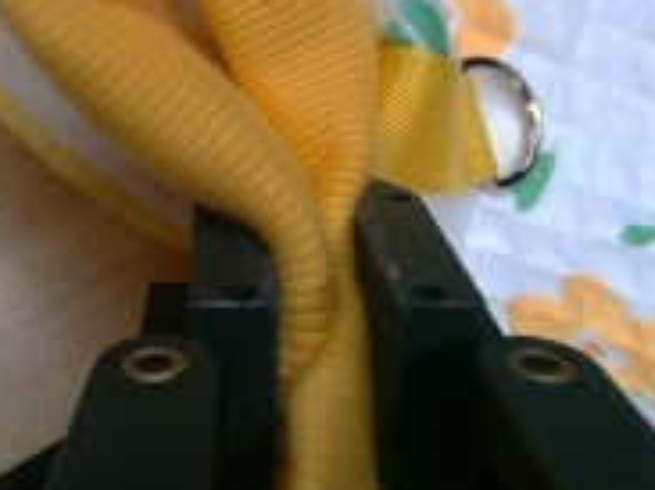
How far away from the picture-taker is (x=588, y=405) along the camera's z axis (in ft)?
0.232

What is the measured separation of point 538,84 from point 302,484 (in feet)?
0.388

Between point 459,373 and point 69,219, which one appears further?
point 69,219

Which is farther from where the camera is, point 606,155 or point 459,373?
point 606,155

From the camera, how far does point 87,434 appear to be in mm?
61

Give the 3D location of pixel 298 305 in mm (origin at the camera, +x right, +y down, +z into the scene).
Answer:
(-4, 7, 91)

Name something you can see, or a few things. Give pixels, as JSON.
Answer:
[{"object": "small metal ring", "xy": [506, 119]}]

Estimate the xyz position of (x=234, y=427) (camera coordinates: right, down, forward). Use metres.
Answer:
(-0.010, 0.019, 0.080)

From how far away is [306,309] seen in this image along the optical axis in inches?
3.61

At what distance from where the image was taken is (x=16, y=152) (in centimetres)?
14.3

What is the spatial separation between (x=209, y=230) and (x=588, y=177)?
0.104 metres

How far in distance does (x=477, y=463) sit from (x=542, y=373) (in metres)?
0.011

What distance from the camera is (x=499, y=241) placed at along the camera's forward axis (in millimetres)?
157

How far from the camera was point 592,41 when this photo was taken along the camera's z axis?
178mm

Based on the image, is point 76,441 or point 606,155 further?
point 606,155

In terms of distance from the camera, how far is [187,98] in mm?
88

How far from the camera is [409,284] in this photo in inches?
3.30

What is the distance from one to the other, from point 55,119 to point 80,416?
2.18 inches
